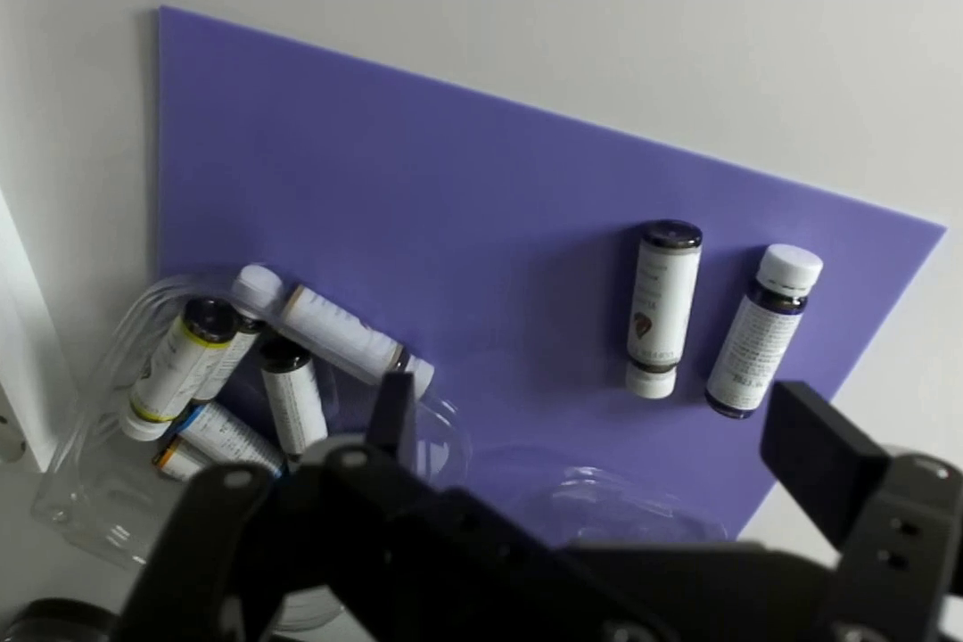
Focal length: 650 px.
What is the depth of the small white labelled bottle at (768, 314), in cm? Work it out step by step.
Real size ≈ 8.0 cm
Edge pixels: (725, 416), (798, 247)
Size in the image = √((798 − 725)² + (416 − 247)²) = 184 px
Distance = focal length × real size ÷ size in the image = 650 × 8.0 ÷ 184 = 28.3 cm
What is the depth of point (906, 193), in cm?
26.3
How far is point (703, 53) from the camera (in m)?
0.242
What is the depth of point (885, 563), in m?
0.085
